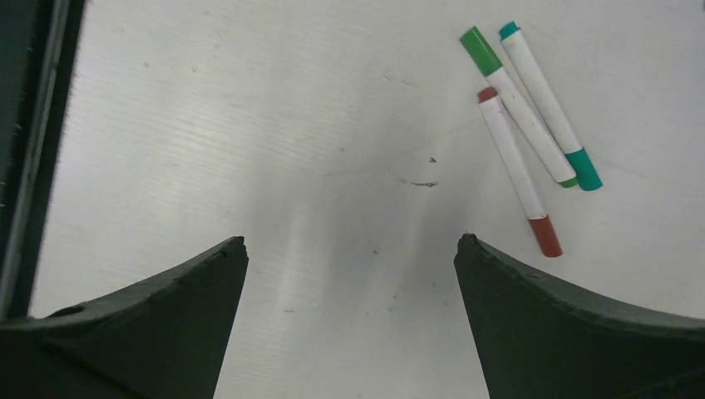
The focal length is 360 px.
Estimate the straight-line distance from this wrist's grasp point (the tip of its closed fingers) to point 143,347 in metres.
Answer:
0.09

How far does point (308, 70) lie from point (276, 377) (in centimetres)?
21.3

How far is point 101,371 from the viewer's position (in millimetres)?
64

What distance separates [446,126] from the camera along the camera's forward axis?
0.24 metres

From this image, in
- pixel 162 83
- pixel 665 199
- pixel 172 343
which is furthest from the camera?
pixel 665 199

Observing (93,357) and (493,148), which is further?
(493,148)

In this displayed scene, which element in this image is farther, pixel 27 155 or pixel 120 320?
pixel 27 155

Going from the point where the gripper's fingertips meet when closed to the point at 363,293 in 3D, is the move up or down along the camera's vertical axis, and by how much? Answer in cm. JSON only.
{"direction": "down", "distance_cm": 4.5}

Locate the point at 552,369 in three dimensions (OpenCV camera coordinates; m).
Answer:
(0.044, 0.037, 0.078)

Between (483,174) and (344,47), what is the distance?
123 millimetres

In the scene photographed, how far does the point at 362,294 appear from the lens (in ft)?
0.82

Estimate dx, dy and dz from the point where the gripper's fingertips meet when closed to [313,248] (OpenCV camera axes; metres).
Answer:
(-0.025, 0.013, 0.094)

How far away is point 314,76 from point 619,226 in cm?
23.4

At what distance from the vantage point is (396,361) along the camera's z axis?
0.843ft

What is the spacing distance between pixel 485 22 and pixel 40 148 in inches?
11.69

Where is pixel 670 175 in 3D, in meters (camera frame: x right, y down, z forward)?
(0.219, -0.019, 0.245)

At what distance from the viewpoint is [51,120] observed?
22.6cm

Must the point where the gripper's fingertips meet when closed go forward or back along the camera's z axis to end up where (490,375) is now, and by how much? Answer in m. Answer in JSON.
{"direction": "back", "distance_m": 0.036}

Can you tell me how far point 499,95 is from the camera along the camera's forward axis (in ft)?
0.76

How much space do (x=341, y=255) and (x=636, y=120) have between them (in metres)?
0.22

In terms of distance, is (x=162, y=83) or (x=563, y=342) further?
(x=162, y=83)

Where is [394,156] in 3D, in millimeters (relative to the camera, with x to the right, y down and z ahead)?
(27, -30, 237)

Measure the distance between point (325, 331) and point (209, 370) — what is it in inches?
5.80

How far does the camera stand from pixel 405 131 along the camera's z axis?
9.27 inches

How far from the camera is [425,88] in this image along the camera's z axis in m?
0.23

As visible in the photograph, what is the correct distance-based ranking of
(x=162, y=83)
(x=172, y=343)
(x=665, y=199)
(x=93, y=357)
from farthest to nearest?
(x=665, y=199) > (x=162, y=83) > (x=172, y=343) > (x=93, y=357)

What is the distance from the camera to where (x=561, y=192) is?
245 millimetres
